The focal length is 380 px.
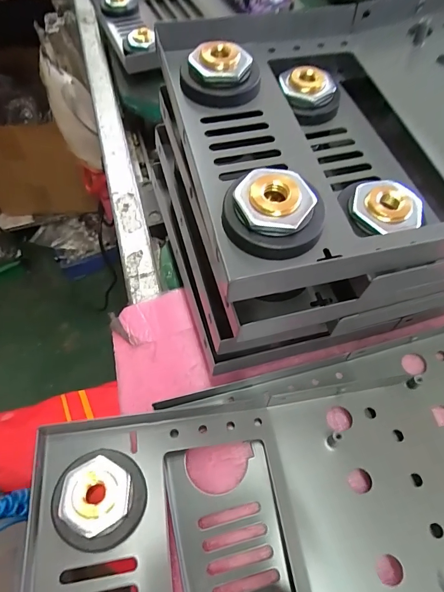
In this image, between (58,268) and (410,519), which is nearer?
(410,519)

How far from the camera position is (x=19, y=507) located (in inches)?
8.24

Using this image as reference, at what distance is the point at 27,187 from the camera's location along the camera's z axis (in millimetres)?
1063

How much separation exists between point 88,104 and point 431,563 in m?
0.56

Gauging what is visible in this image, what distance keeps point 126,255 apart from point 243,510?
0.572 feet

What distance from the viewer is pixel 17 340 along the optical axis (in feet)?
3.83

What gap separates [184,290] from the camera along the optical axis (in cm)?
24.2

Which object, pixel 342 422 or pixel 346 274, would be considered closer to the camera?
pixel 346 274

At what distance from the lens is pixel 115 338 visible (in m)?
0.23

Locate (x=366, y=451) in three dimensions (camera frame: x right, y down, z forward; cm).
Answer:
(7.0, 7.5, 18.5)

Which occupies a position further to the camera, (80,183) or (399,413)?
(80,183)

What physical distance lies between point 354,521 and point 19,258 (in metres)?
1.18

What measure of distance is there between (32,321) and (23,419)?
869 mm

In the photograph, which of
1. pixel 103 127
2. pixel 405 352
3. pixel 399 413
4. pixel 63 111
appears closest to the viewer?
pixel 399 413

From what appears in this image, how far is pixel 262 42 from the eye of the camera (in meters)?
0.20

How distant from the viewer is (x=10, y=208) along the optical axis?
1.12 meters

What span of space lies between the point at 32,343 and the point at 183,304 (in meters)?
1.09

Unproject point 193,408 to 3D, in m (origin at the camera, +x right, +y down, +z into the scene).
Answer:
(-0.014, 0.057, 0.193)

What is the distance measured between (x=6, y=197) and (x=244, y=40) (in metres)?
1.09

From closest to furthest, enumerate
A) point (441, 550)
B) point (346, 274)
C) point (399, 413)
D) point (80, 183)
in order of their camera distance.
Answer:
point (346, 274)
point (441, 550)
point (399, 413)
point (80, 183)

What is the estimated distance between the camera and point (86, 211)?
3.690 feet

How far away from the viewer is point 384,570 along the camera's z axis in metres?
0.16

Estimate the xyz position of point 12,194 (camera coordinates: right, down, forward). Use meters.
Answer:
(-0.591, -0.286, 1.081)
